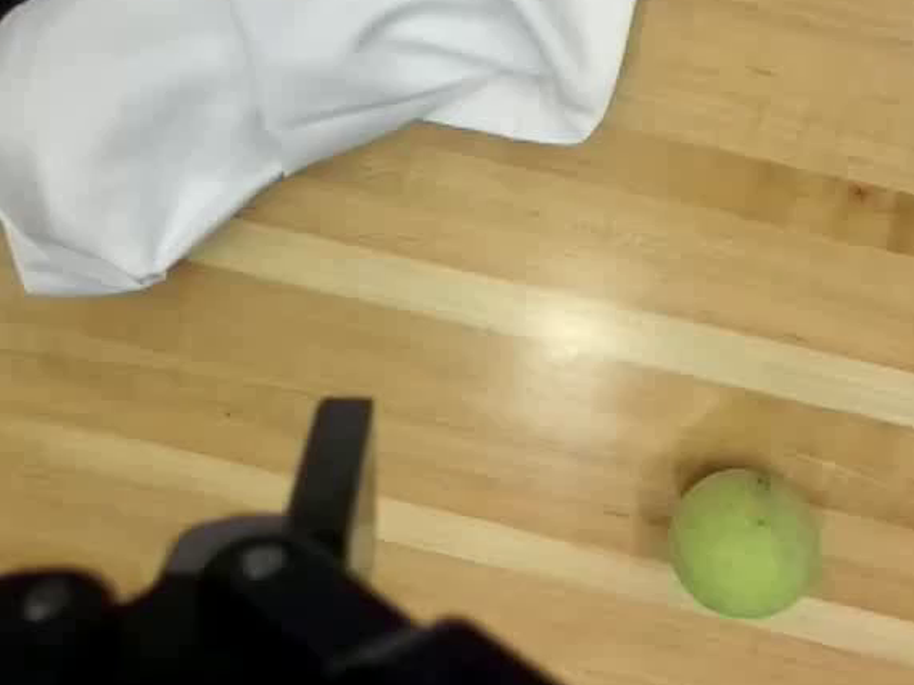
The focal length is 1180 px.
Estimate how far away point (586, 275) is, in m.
0.509
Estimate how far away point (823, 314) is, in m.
0.504
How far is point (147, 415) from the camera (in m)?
0.571
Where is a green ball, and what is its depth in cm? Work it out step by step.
Pixel: (741, 534)
Opposite edges: (670, 542), (818, 542)
Size in pixels = 818 − 670 = 148 px
Real size ≈ 6.2 cm
Depth = focal length × real size ÷ size in pixels = 1180 × 6.2 ÷ 148 = 49.4 cm
